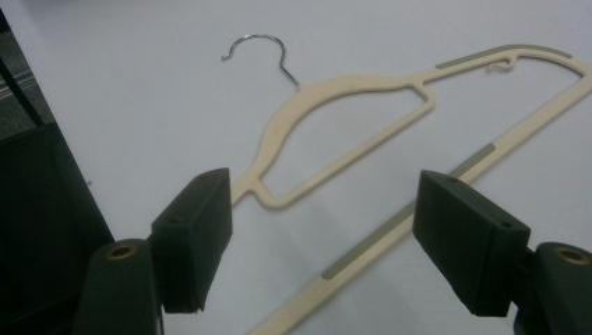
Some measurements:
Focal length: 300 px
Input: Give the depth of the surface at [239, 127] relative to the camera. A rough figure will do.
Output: The depth is 9in.
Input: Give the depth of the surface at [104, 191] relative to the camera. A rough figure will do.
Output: The depth is 8in.
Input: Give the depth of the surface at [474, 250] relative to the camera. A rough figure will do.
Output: The depth is 3in.
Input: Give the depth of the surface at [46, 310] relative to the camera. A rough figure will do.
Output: The depth is 6in.
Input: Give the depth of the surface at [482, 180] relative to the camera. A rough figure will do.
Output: The depth is 8in.
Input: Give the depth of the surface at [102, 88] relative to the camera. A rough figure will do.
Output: The depth is 9in.
